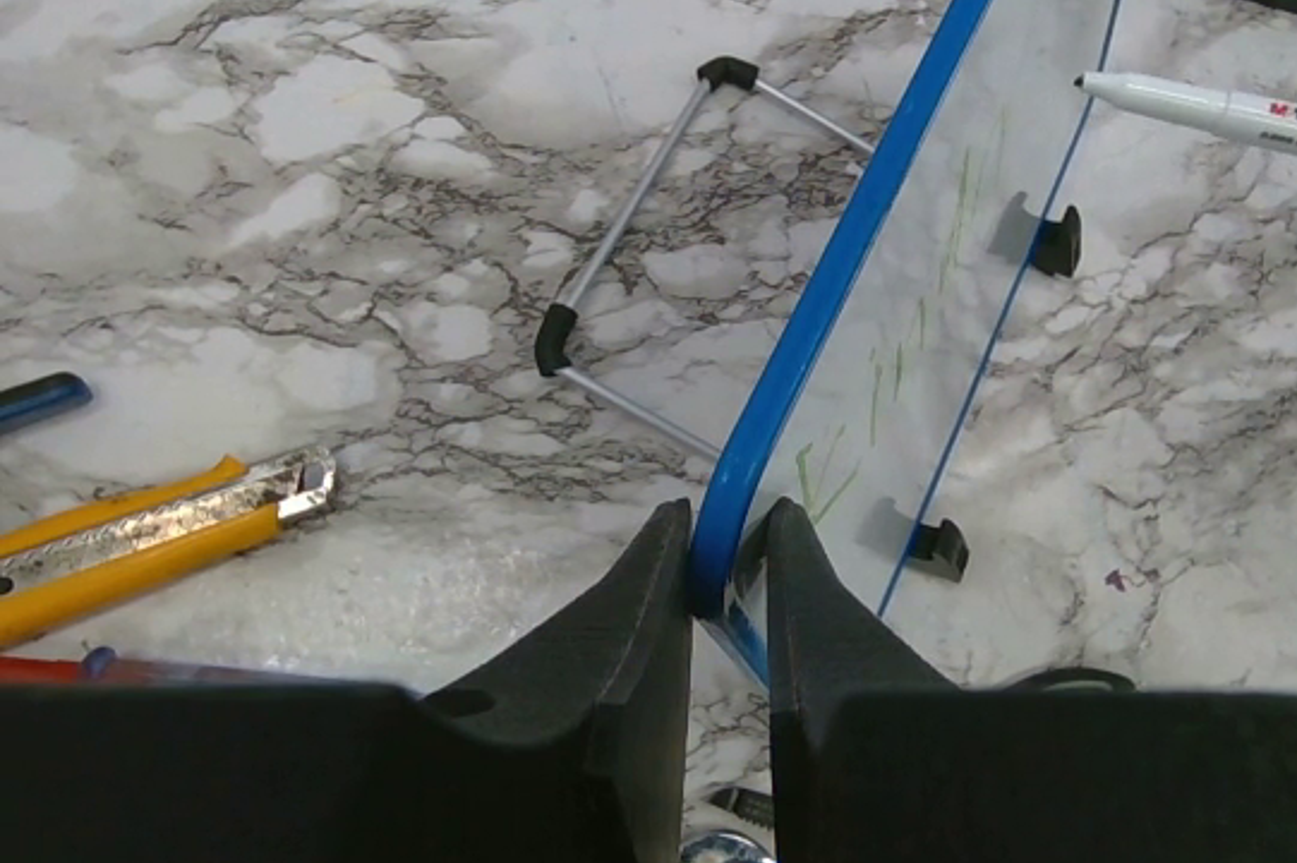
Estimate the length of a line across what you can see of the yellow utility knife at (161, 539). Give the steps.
Physical span ≈ 2.9 cm
Edges: (142, 492), (176, 576)
Span in the image = √((176 − 142)² + (576 − 492)²) = 91 px
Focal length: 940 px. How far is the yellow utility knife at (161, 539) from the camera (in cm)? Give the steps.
Depth = focal length × physical span / span in the image = 940 × 2.9 / 91 = 30.0 cm
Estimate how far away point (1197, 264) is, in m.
0.420
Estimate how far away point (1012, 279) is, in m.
0.373
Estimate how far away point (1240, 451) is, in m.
0.399
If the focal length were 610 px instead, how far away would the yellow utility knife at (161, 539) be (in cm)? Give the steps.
Depth = focal length × physical span / span in the image = 610 × 2.9 / 91 = 19.4 cm
